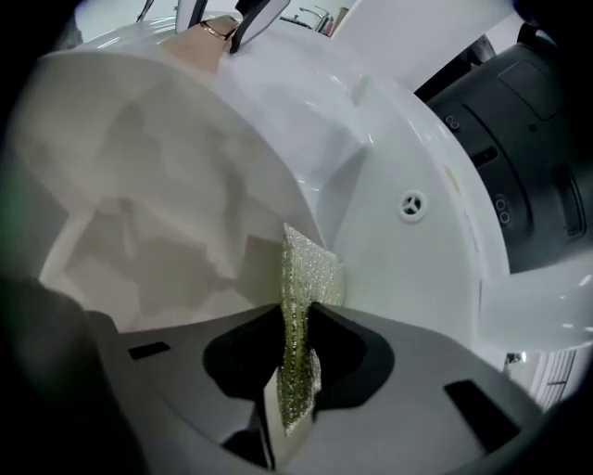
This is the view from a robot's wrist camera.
1. In this image, which is closer: the thin green scrubber at column 302, row 306 or the point at column 359, row 259?
thin green scrubber at column 302, row 306
2. What depth does the camera see the point at column 389, row 260 at? In centimeters, please. Digits only.
10.3
3. How far into the scene is the point at column 410, row 191, counting from the camera? In centimeters, please. Digits only.
9.8
4. How much distance separates the camera from the point at column 386, row 310? In centimeters, please. Digits only.
9.2
5. Which object has the greater depth, the point at column 338, row 240 or the point at column 415, row 251?
point at column 338, row 240
